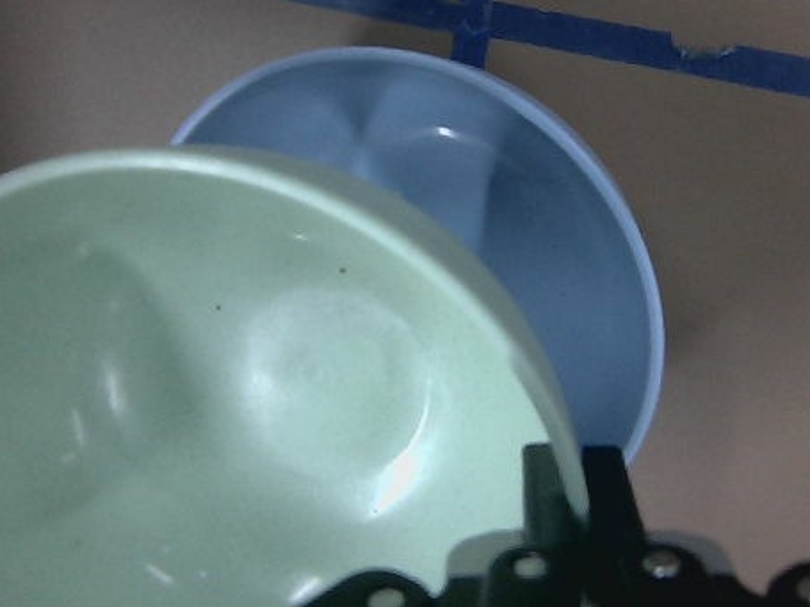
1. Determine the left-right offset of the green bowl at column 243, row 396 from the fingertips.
7.3cm left.
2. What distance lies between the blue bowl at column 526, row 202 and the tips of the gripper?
9.1cm.
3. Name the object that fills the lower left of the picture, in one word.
Bowl
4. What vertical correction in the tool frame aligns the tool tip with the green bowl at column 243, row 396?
1.0cm up.
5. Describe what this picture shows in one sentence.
A gripper holds a pale green bowl by its rim, partly covering a blue bowl on a brownish surface marked with blue tape.
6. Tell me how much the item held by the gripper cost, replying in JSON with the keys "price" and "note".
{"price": null, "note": "The price can't be told from the photo."}
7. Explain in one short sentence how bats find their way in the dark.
Most bats use echolocation, making high-pitched calls and listening for the echoes.
